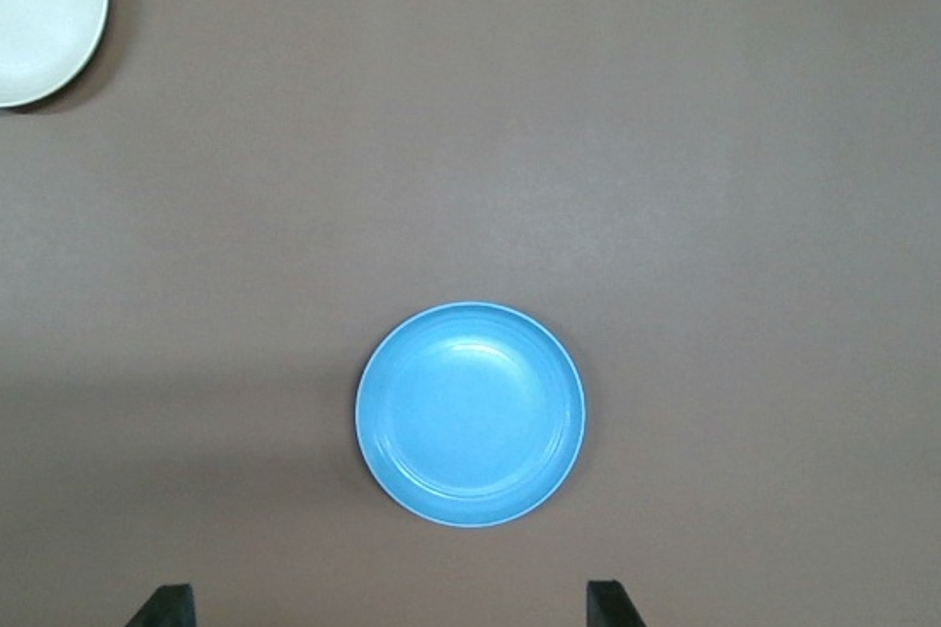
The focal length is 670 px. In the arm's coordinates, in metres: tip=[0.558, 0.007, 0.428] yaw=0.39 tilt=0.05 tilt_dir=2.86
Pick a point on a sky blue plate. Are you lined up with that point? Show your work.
Sky blue plate: pixel (469, 397)
Spot straight below the gripper: (440, 377)
Error right in the picture: about 0.026 m
Error up in the picture: about -0.018 m
Picture right, in the arm's axes = (cos(yaw), sin(yaw)) = (cos(0.39), sin(0.39)) = (0.925, 0.380)
Picture up, in the arm's axes = (-sin(yaw), cos(yaw)) = (-0.380, 0.925)
Move = error right * picture right + error up * picture up = 0.026 * (0.925, 0.380) + (-0.018) * (-0.380, 0.925) = (0.031, -0.007) m
Target = tip + move = (0.558, 0.007) + (0.031, -0.007) = (0.589, 0.000) m
Length of the move = sqrt(0.031^2 + (-0.007)^2) = 0.032 m
Lined up (within 0.02 m)? 0.032 >= 0.02, so no
